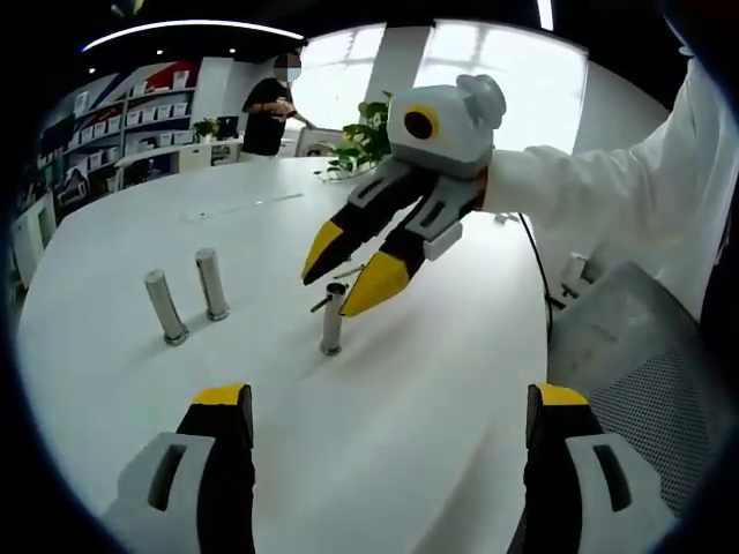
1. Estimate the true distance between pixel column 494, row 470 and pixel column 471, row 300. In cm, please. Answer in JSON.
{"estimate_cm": 22.3}
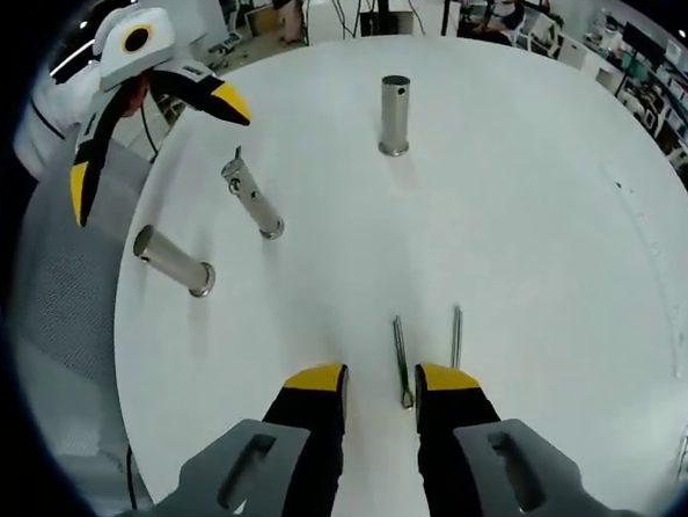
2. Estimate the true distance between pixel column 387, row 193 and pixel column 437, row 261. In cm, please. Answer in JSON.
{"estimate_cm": 6.0}
